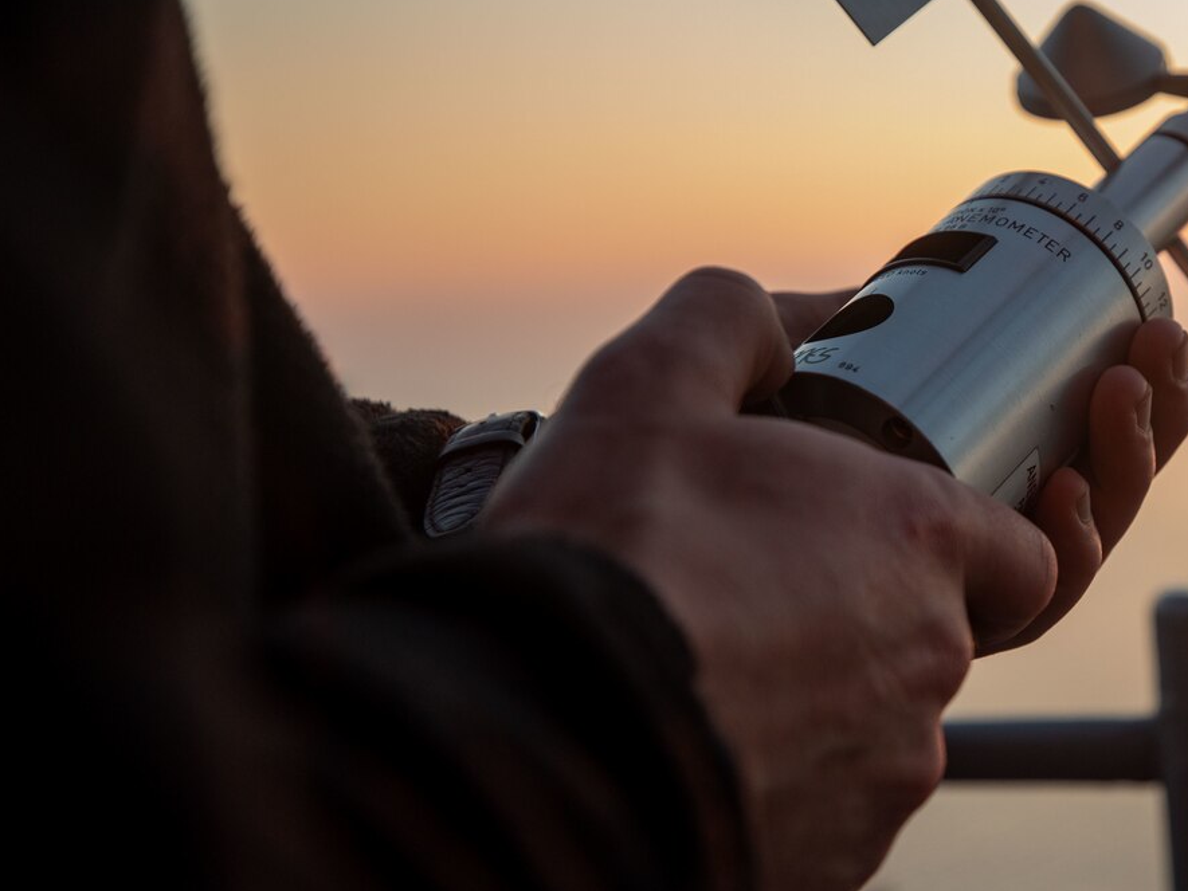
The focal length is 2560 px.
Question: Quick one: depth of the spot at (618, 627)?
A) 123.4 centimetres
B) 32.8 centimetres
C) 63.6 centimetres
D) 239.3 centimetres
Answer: B

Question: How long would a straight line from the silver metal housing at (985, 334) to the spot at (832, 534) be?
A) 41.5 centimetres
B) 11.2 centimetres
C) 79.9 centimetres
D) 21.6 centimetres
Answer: B

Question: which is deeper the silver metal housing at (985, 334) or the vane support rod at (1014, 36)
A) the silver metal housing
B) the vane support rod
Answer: B

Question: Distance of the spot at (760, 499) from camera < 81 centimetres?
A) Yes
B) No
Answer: A

